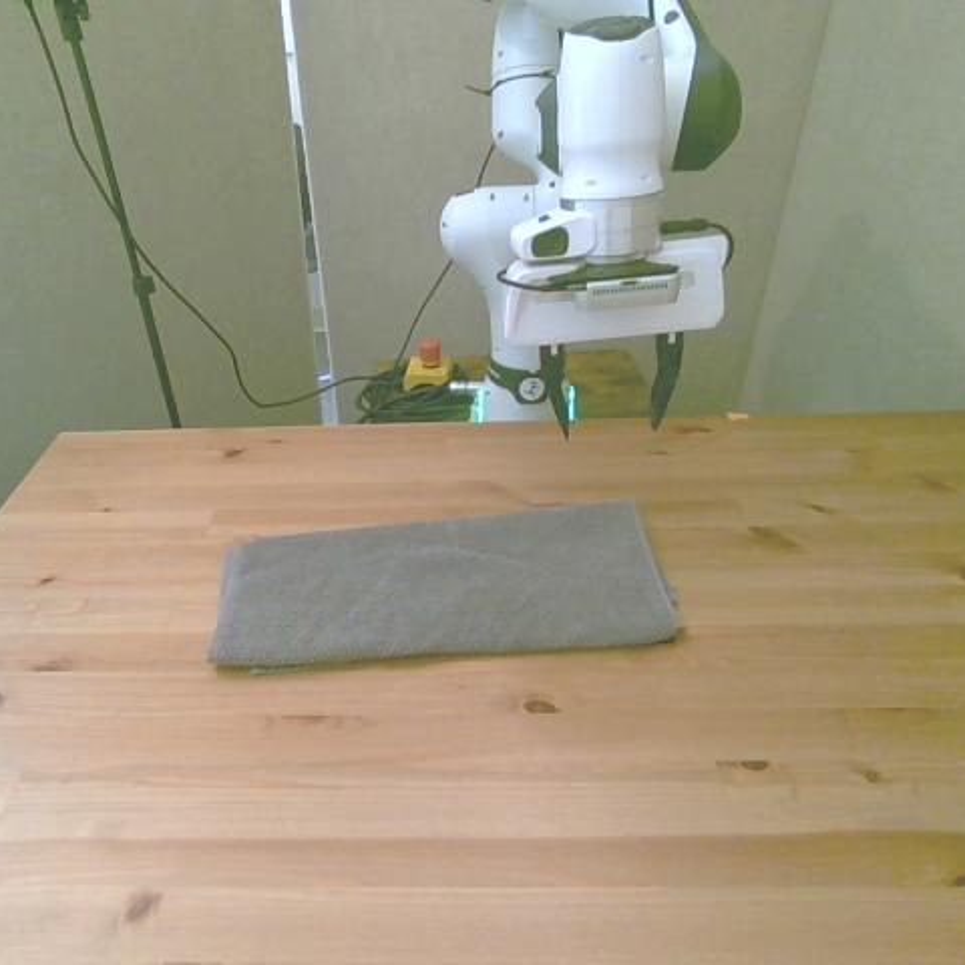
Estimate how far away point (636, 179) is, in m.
0.633
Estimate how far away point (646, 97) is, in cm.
60.7
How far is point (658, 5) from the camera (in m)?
0.745
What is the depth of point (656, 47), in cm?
60.0
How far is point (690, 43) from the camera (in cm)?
71.7
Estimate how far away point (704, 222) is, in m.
0.682
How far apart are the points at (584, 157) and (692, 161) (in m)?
0.142
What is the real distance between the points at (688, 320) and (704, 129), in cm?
16.4
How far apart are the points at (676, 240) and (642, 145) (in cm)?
10.0
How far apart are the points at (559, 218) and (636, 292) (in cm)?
9.5
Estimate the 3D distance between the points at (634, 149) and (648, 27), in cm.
8.8
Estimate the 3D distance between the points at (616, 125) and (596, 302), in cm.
14.7
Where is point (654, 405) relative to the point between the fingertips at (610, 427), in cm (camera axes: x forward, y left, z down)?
-2.2, -3.7, -2.0
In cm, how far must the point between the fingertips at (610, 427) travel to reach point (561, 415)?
5.5
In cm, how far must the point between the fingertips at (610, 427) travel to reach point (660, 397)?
5.6
